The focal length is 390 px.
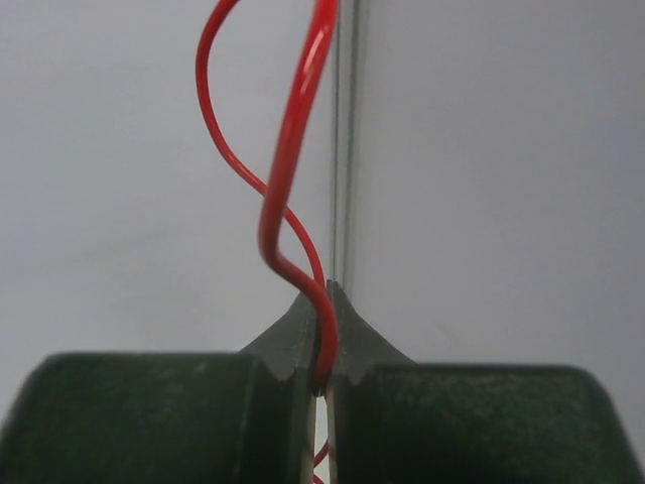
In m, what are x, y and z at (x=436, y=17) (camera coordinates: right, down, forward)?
(0.103, -0.209, 0.355)

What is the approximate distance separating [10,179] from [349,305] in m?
0.430

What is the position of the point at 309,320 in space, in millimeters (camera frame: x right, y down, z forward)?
(-4, 19, 103)

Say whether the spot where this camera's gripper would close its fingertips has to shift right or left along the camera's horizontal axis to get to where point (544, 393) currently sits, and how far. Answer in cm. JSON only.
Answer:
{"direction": "right", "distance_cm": 2.0}

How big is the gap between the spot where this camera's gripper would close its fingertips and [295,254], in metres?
0.476

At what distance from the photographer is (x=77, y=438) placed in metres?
0.030

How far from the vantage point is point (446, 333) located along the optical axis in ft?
1.551

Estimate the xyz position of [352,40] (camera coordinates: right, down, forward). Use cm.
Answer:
(3.4, -24.3, 46.0)

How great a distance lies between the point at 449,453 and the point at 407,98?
43.3 cm

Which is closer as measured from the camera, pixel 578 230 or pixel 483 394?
pixel 483 394

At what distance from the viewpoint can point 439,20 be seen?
352mm

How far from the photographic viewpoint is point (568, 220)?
29.3 centimetres

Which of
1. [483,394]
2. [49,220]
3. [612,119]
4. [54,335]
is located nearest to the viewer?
[483,394]

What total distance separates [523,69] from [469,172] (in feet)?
0.329

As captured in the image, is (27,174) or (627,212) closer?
(627,212)

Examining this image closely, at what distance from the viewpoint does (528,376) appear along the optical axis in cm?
3.3

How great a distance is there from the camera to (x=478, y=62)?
327 millimetres

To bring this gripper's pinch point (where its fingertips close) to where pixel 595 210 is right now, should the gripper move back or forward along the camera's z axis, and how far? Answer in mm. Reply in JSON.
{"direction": "forward", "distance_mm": 124}

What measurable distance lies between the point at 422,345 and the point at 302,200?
0.263 meters

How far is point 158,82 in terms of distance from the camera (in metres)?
0.401

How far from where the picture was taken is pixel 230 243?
0.554m

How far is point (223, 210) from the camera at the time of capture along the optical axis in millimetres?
519

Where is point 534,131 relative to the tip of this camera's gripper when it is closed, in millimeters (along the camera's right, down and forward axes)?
(163, -106, 149)

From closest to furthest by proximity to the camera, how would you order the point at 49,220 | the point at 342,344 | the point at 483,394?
1. the point at 483,394
2. the point at 342,344
3. the point at 49,220

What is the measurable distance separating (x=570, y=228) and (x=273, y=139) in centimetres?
34.6

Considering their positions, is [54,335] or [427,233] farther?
[54,335]

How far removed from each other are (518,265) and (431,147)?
0.482 feet
